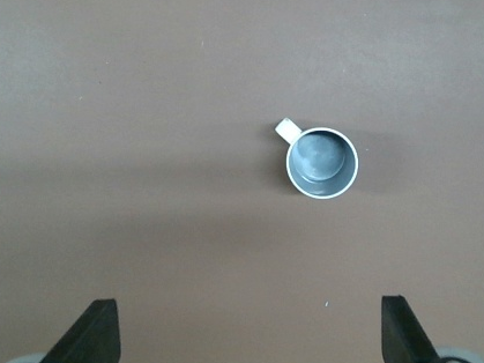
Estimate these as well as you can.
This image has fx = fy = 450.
Question: Is the cup at 320,156 within a radius of 700mm around the gripper fingertips? True or false?
Answer: True

